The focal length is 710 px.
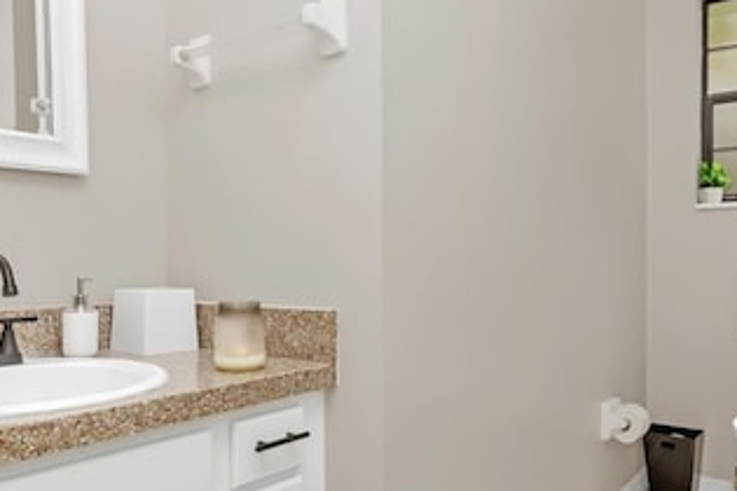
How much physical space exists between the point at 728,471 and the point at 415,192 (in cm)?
211

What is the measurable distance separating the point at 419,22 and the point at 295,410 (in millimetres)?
890

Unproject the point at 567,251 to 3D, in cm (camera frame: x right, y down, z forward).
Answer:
(64, 2, 230)

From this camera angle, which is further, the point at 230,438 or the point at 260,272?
the point at 260,272

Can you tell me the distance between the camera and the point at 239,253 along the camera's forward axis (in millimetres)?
1742

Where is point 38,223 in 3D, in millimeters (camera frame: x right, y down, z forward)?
(-778, -54, 1691)

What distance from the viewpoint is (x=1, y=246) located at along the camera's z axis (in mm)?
1622

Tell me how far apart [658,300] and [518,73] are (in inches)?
57.8

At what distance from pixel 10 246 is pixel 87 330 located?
26 cm

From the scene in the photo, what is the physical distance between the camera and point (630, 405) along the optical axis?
271 centimetres

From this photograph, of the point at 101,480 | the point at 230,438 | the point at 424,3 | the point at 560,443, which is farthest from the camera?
the point at 560,443

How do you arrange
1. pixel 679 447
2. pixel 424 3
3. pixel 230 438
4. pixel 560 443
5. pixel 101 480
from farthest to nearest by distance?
1. pixel 679 447
2. pixel 560 443
3. pixel 424 3
4. pixel 230 438
5. pixel 101 480

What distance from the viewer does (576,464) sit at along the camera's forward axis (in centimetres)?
235

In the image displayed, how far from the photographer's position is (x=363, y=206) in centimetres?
149

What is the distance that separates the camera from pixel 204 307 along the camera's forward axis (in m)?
1.80

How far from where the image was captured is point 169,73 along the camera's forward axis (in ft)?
6.36

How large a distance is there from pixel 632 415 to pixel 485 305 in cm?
119

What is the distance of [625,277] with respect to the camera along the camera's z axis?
110 inches

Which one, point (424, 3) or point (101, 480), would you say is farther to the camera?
point (424, 3)

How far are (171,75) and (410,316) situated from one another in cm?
96

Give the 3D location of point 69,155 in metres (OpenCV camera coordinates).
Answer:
(-0.73, -0.22, 1.73)

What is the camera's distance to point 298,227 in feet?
5.33
